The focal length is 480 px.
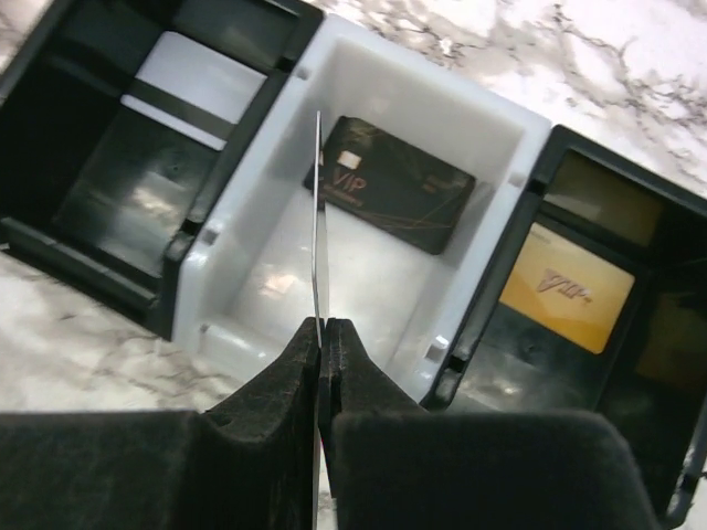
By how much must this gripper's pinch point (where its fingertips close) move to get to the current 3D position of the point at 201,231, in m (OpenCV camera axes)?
(-0.059, -0.034, 0.063)

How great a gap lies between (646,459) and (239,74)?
308 millimetres

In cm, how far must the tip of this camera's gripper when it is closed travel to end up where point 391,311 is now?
14.1

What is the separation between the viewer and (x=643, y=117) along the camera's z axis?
1.033 ft

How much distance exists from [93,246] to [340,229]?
146mm

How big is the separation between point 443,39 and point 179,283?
23.4 cm

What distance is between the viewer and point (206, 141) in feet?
0.96

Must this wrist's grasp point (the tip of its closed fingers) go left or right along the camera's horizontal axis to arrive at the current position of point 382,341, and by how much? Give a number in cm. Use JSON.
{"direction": "right", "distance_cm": 2.5}

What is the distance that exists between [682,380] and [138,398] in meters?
0.29

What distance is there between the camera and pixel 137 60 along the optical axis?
0.29 m

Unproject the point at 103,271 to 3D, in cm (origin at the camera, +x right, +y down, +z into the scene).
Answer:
(-12.9, 0.3, 24.4)

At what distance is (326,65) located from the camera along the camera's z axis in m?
0.23

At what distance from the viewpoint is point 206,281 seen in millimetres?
216

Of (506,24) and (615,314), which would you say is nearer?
(615,314)

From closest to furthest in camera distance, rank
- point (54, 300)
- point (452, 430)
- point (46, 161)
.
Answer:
1. point (452, 430)
2. point (46, 161)
3. point (54, 300)

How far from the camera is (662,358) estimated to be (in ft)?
0.82

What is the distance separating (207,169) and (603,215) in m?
0.23

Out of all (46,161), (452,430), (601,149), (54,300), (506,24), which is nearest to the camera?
(452,430)

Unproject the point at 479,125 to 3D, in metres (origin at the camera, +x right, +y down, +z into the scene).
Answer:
(0.064, -0.071, 0.242)

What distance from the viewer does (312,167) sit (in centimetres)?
29.4

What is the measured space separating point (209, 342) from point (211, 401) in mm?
54

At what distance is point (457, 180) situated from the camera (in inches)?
11.53

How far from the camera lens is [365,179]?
0.29 metres

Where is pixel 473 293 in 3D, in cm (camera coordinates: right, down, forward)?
(5.3, 1.3, 21.3)

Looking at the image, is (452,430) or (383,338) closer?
(452,430)

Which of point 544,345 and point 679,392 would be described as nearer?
point 679,392

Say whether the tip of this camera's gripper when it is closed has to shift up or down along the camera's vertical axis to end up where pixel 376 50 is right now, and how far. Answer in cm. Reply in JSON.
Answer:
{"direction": "up", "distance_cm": 12.3}
